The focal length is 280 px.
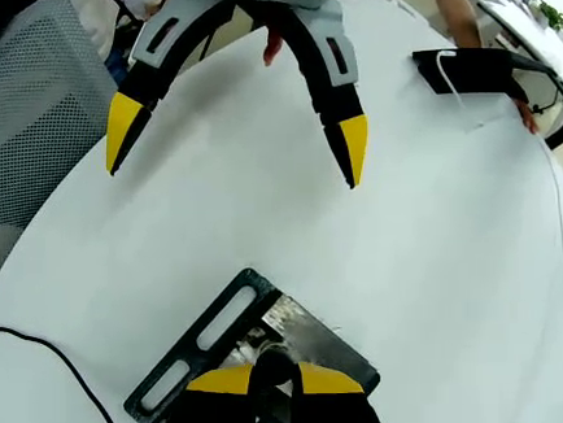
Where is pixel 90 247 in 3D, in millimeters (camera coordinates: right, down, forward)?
(-154, 26, 182)

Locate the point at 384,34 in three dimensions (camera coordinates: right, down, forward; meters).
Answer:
(0.153, -0.261, 0.322)

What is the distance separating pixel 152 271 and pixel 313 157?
0.159 m

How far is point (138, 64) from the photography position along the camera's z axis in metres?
0.127

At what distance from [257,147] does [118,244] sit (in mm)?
139

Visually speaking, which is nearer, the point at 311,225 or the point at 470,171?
the point at 311,225

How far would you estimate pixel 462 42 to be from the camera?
17.31 inches

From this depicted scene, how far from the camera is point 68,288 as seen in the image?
168 millimetres

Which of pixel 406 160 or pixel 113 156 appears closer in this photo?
pixel 113 156

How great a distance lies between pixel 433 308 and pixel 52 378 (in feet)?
1.112

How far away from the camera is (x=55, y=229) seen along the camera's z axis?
18.2cm

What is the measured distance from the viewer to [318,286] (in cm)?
19.7

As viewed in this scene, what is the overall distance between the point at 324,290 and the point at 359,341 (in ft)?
0.164

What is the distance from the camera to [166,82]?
14.6cm

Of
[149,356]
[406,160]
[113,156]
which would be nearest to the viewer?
[113,156]

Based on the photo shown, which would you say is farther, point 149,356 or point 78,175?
point 78,175

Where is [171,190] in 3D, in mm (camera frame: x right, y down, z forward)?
(-87, -18, 207)

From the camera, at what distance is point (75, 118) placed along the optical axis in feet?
0.681

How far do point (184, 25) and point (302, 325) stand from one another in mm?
186

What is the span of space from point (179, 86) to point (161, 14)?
0.412 feet

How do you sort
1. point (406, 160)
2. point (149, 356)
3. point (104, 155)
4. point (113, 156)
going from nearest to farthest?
point (113, 156) < point (149, 356) < point (104, 155) < point (406, 160)

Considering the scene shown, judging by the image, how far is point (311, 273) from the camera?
200 mm

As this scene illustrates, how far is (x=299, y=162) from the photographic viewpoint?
0.228 meters
